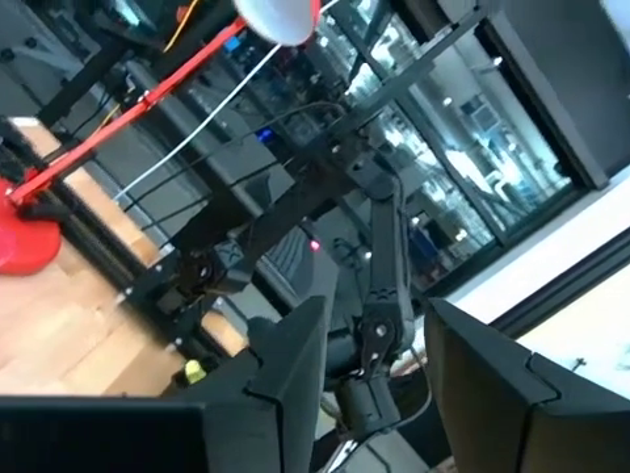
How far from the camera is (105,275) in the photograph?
65.9 centimetres

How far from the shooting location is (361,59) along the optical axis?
11.032 feet

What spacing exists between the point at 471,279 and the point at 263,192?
9.418 feet

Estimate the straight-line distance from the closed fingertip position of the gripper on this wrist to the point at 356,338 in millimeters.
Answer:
440

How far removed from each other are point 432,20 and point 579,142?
143.4cm

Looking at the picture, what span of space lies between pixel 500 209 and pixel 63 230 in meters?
3.531

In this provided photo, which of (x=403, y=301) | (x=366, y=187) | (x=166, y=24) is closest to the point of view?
(x=403, y=301)

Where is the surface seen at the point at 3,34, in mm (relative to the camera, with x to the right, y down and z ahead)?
(-1879, -1216, 2644)

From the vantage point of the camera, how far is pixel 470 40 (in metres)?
3.238

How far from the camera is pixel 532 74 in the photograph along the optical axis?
3.013 meters

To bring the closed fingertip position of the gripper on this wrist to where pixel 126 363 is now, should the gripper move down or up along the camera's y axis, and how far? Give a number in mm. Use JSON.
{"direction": "down", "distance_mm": 150}

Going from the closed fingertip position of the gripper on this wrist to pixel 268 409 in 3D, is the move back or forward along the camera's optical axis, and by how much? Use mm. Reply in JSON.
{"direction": "back", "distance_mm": 54}

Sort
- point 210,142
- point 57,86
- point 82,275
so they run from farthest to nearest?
1. point 57,86
2. point 210,142
3. point 82,275

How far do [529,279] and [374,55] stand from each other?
215.2cm

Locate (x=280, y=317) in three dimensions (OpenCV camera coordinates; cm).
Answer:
(-8.7, 20.4, 107.5)

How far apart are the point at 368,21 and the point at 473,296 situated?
234.2 centimetres

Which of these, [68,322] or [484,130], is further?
[484,130]

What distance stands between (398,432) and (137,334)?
3.494 meters

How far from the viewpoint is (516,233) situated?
3543 mm

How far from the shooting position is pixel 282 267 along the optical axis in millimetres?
1061

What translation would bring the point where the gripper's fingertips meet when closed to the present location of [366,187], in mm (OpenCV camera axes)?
(55, -87, 465)

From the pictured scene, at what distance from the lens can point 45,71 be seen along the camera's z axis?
2712 mm

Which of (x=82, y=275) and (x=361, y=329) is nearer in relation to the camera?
(x=361, y=329)

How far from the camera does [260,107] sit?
11.420 feet

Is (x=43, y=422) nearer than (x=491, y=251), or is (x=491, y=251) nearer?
(x=43, y=422)

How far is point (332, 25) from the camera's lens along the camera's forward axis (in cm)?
335.1

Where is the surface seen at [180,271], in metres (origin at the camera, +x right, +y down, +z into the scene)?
(-0.207, 0.054, 0.666)
